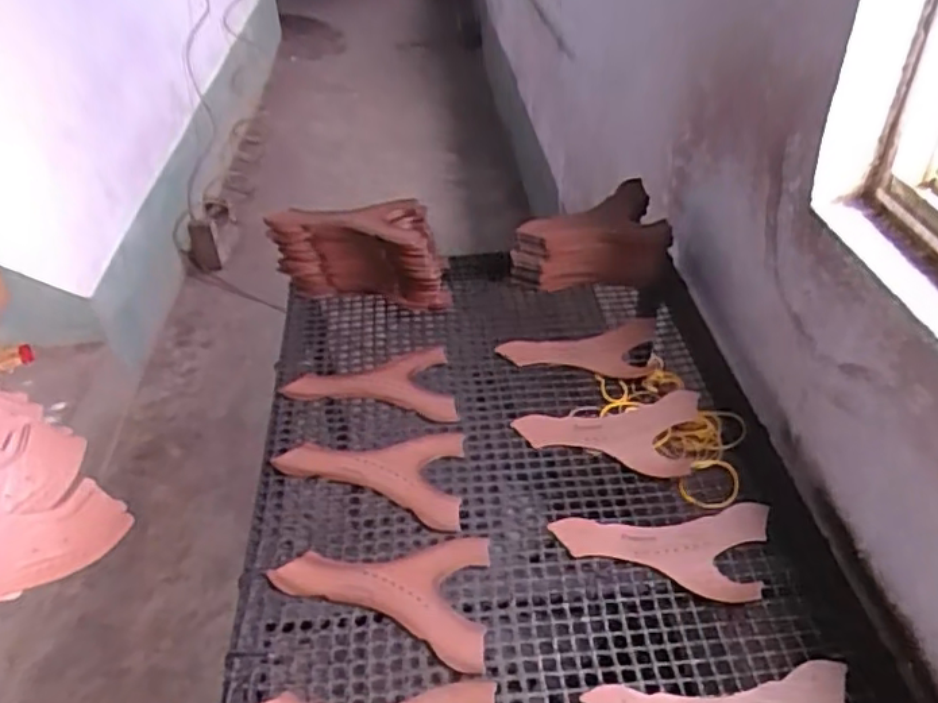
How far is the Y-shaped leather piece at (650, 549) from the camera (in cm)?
78.6
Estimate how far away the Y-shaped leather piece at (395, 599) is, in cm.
73.6
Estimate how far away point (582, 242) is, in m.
1.08
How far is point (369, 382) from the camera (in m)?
0.95
